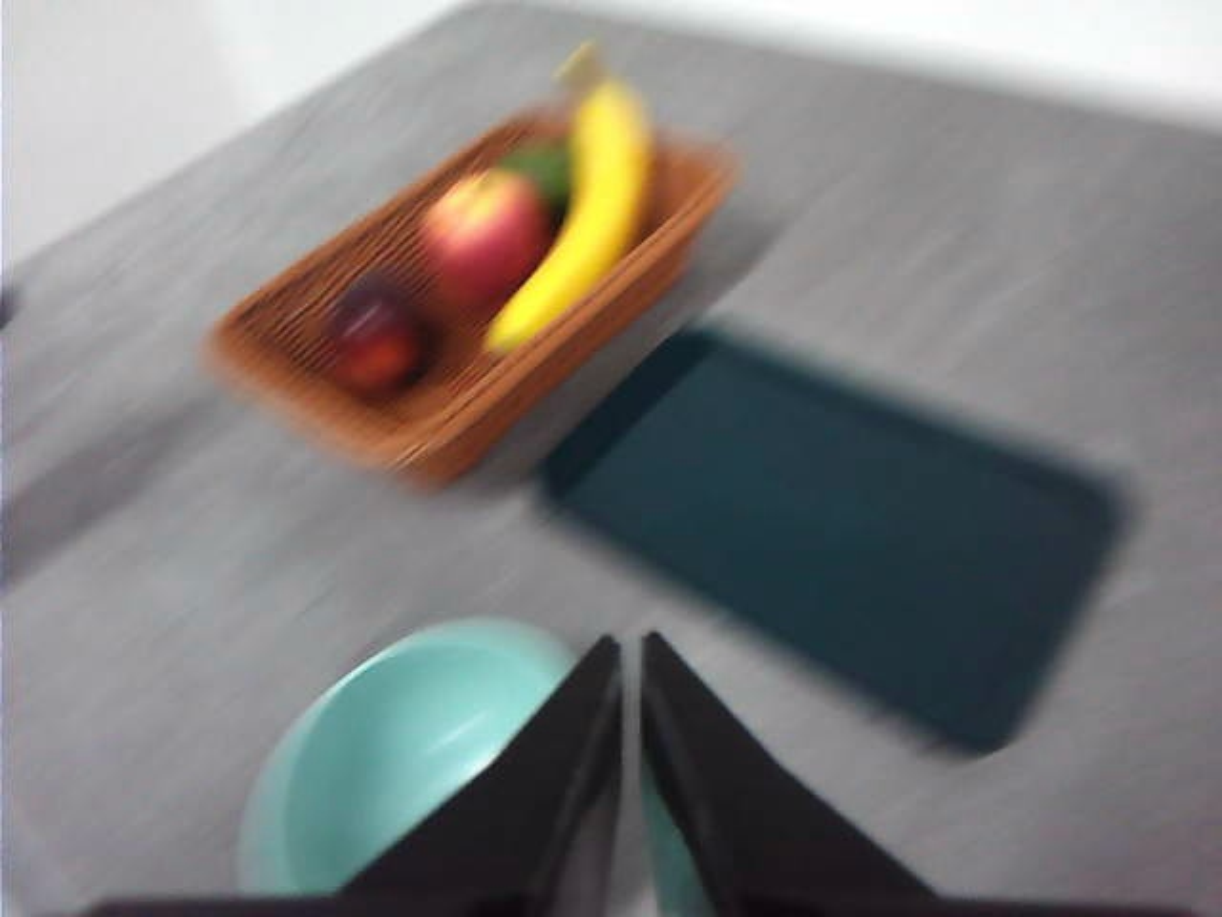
Input: how long is the dark tray actually, not in the image
Report lengths in centimetres.
Output: About 26 cm.
Input: Say the depth of the teal bowl. Report lengths in centimetres.
Output: Maybe 36 cm.
Input: What's the camera's distance to the dark tray, in centimetres?
Output: About 43 cm.
Input: What is the true 3D distance from the teal bowl at (x=384, y=767) to the dark tray at (x=841, y=518), in centimetres?
Output: It comes to 24 cm.
